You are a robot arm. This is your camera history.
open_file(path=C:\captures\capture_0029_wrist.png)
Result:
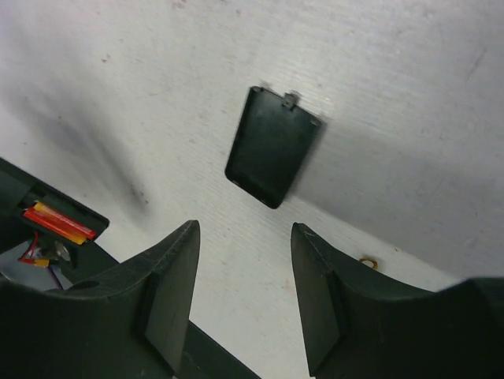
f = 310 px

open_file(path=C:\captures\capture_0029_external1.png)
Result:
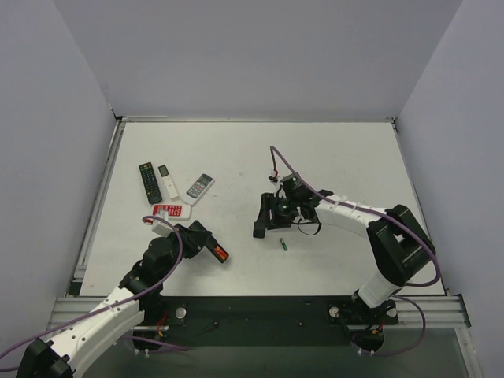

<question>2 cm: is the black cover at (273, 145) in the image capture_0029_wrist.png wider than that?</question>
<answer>yes</answer>
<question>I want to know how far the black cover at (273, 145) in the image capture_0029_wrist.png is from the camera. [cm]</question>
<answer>16.0 cm</answer>
